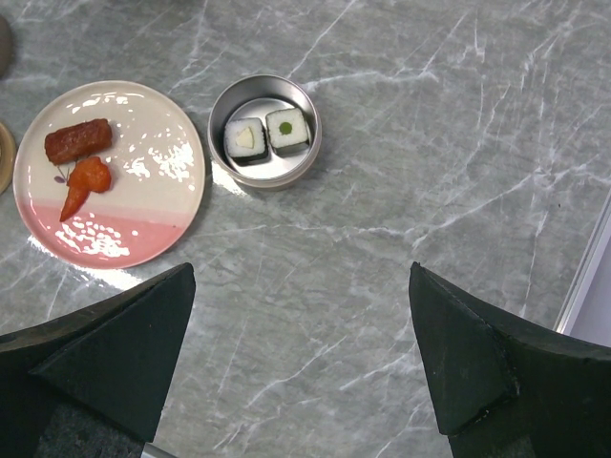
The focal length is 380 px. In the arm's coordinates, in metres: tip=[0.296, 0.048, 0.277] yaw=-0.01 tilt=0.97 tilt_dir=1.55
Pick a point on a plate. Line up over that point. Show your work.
Plate: at (124, 226)
Going straight down, the gripper lands at: (306, 267)
Error right in the picture ≈ -0.199 m
Error up in the picture ≈ 0.045 m
Picture right, in the arm's axes = (cos(yaw), sin(yaw)) = (cos(-0.01), sin(-0.01)) = (1.000, -0.010)
Picture up, in the arm's axes = (-sin(yaw), cos(yaw)) = (0.010, 1.000)
Move = error right × picture right + error up × picture up = -0.199 × (1.000, -0.010) + 0.045 × (0.010, 1.000) = (-0.199, 0.047) m
New position = tip + move = (0.296, 0.048) + (-0.199, 0.047) = (0.097, 0.095) m
Distance to move = √((-0.199)² + 0.047²) = 0.204 m
Lined up to begin with (within 0.02 m)? 0.204 ≥ 0.02, so no
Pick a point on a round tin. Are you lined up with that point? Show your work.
Round tin: at (260, 94)
Going straight down, the gripper lands at: (306, 267)
Error right in the picture ≈ -0.051 m
Error up in the picture ≈ 0.188 m
Picture right, in the arm's axes = (cos(yaw), sin(yaw)) = (cos(-0.01), sin(-0.01)) = (1.000, -0.010)
Picture up, in the arm's axes = (-sin(yaw), cos(yaw)) = (0.010, 1.000)
Move = error right × picture right + error up × picture up = -0.051 × (1.000, -0.010) + 0.188 × (0.010, 1.000) = (-0.049, 0.189) m
New position = tip + move = (0.296, 0.048) + (-0.049, 0.189) = (0.247, 0.237) m
Distance to move = √((-0.049)² + 0.189²) = 0.195 m
Lined up (within 0.02 m)? 0.195 ≥ 0.02, so no
